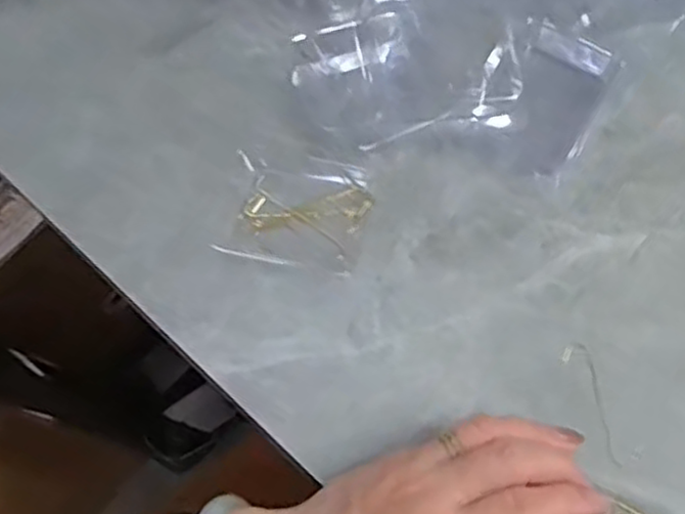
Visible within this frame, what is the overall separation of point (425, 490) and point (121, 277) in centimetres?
20.3

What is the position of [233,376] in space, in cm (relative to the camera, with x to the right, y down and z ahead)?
(-5.3, 6.0, 38.0)

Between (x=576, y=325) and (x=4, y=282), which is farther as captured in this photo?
(x=4, y=282)

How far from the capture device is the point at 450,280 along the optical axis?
382mm

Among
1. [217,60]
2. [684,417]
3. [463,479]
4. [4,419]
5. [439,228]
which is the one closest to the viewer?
[463,479]

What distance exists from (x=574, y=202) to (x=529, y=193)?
2.5 cm

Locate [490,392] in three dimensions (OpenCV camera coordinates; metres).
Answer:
(0.074, 0.068, 0.360)

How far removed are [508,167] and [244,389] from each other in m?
0.182

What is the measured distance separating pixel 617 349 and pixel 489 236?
0.291ft

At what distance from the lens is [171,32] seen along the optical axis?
1.465 feet

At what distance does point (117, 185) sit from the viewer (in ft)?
1.388

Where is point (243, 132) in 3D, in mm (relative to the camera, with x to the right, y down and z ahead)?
(-53, -69, 422)

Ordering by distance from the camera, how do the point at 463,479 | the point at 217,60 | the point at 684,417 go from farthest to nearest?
1. the point at 217,60
2. the point at 684,417
3. the point at 463,479

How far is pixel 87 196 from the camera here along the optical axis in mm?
422

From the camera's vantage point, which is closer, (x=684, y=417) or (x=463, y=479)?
(x=463, y=479)

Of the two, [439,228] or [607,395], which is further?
[439,228]

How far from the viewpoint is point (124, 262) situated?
0.410 meters

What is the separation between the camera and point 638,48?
0.410m

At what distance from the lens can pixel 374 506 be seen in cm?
30.4

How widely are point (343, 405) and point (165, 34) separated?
241 mm

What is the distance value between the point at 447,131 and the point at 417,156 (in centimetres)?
2.2

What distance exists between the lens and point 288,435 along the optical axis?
362mm

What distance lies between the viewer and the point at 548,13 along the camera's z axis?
41.7cm
